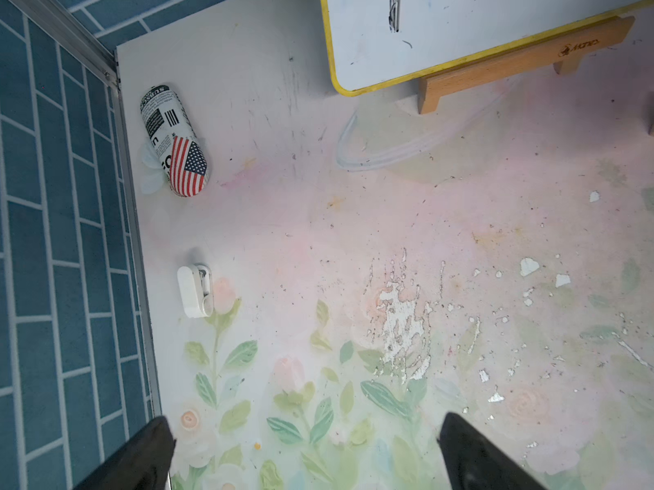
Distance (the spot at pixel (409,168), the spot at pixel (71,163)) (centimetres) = 46.2
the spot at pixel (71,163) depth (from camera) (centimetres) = 36.6
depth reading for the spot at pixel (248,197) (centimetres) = 37.5
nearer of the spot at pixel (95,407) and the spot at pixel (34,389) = spot at pixel (34,389)
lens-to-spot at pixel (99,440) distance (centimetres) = 30.0
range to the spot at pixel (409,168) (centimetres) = 35.8
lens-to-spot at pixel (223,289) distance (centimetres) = 35.9
